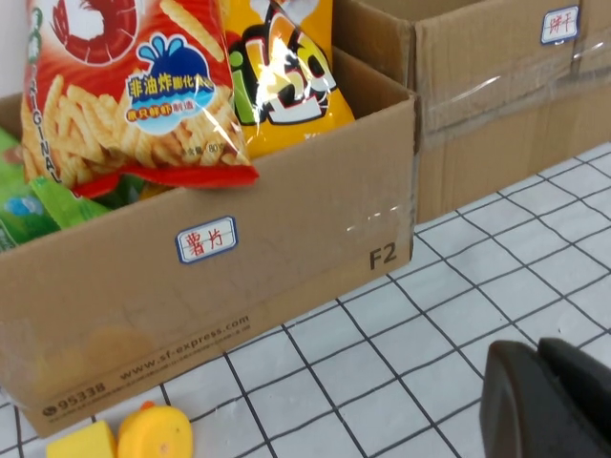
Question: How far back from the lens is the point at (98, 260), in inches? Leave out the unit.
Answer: 12.8

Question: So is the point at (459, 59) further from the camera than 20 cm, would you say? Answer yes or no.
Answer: Yes.

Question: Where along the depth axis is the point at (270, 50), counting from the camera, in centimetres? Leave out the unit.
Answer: 38.7

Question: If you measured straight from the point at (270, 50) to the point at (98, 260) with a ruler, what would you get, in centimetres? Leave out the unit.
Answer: 17.8

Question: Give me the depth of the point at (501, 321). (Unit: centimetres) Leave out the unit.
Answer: 42.8

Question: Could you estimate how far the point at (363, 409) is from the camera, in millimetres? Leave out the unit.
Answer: 384

